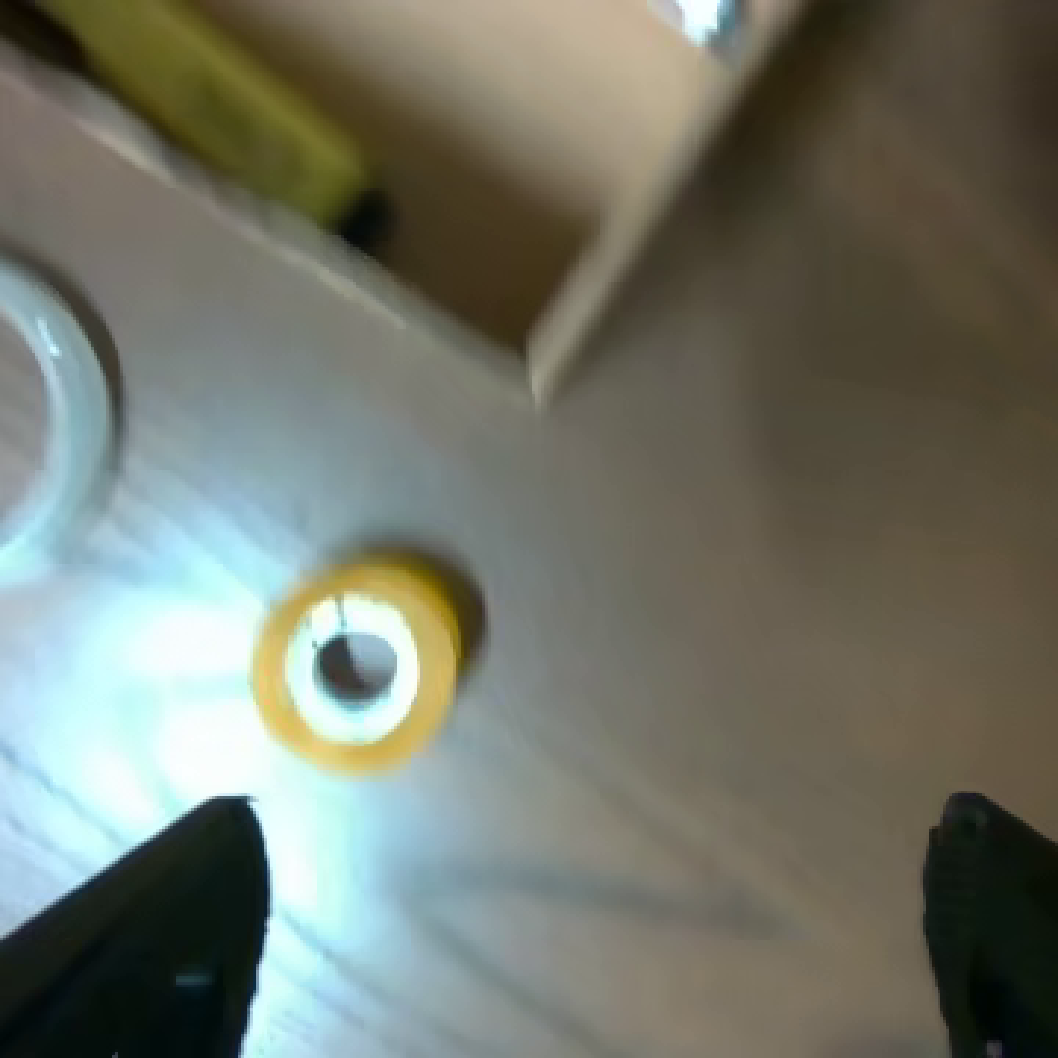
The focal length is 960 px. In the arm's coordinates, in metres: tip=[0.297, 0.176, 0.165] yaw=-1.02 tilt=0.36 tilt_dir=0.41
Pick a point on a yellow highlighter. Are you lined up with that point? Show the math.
Yellow highlighter: pixel (198, 86)
Going straight down, the gripper lands at: (560, 605)
Error right in the image: about -0.096 m
Error up in the image: about 0.140 m
Image right, in the arm's axes = (cos(yaw), sin(yaw)) = (cos(-1.02), sin(-1.02)) = (0.523, -0.852)
Image up, in the arm's axes = (-sin(yaw), cos(yaw)) = (0.852, 0.523)
Move = error right * image right + error up * image up = -0.096 * (0.523, -0.852) + 0.140 * (0.852, 0.523) = (0.069, 0.155) m
New position = tip + move = (0.297, 0.176) + (0.069, 0.155) = (0.366, 0.331) m
Length of the move = sqrt(0.069^2 + 0.155^2) = 0.170 m
Lined up (within 0.02 m)? 0.170 >= 0.02, so no
